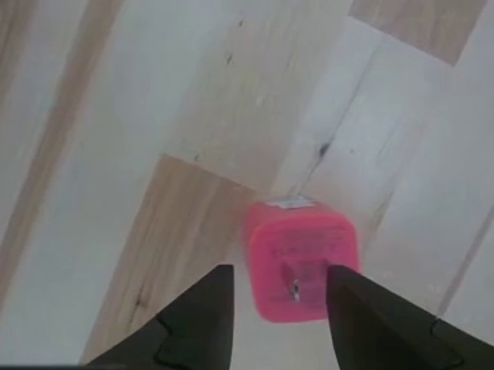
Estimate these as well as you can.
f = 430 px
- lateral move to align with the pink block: right by 0.7 centimeters
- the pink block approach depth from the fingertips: 2.3 centimeters
